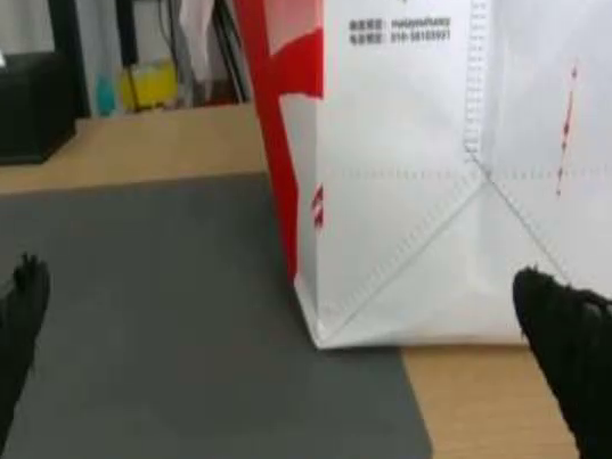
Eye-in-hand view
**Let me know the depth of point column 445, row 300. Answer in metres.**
0.388 metres

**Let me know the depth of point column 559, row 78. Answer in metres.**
0.355 metres

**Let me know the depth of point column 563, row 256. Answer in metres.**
0.385 metres

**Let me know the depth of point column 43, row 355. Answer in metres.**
0.405 metres

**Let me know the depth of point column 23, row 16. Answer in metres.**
0.975 metres

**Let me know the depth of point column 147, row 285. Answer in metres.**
0.482 metres

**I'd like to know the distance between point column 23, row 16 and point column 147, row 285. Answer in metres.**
0.702 metres

